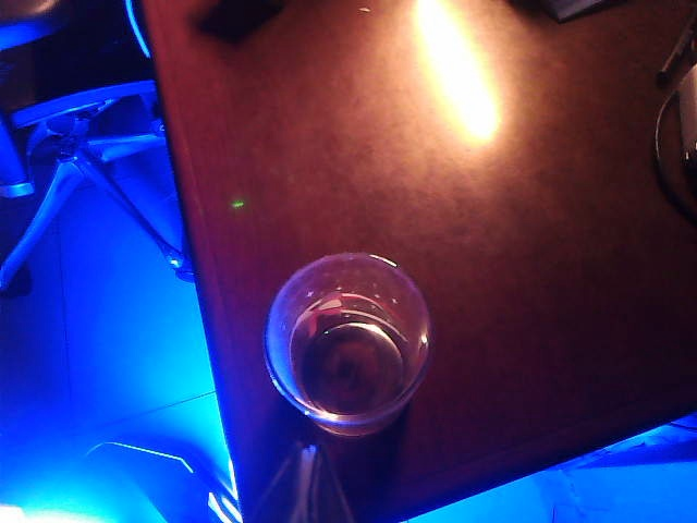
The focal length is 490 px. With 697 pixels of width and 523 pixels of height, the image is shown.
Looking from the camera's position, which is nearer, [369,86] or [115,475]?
[369,86]

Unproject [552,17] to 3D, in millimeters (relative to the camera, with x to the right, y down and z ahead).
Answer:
(171, -209, 431)

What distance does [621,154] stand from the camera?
37.2 cm

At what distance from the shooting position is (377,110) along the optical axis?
0.40m

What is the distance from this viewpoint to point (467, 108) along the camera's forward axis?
39.4 cm

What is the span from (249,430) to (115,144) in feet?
3.28

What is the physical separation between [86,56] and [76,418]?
0.73m

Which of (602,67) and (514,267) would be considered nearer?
(514,267)

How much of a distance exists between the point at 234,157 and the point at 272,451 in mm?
214

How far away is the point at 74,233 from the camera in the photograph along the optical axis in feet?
4.00

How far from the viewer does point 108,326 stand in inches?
44.64

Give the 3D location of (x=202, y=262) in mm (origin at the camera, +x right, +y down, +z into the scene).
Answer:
(-106, 1, 343)

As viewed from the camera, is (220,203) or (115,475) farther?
(115,475)

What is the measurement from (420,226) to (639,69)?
0.23 m

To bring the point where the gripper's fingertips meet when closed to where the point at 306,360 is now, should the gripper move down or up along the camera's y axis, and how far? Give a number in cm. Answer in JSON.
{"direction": "down", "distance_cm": 2.6}

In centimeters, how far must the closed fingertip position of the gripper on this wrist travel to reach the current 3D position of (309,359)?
22.1

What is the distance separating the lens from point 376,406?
301 mm

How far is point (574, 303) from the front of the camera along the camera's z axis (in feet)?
1.07

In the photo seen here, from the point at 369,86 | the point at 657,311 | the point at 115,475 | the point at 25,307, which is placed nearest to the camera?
the point at 657,311

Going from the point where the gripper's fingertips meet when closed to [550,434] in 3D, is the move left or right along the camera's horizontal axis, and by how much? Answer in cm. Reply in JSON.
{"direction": "right", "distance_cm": 12.4}

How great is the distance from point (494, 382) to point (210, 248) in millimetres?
209

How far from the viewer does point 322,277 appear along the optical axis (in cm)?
24.8

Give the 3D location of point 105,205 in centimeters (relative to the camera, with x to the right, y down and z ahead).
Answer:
(-62.7, -13.7, 124.9)

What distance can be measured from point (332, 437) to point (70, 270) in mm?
1112

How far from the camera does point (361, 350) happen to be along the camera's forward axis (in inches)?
12.39

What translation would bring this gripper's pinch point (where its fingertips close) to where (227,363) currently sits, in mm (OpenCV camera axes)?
(-72, 28, 218)

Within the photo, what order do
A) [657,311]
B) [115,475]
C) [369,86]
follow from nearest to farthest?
[657,311] < [369,86] < [115,475]
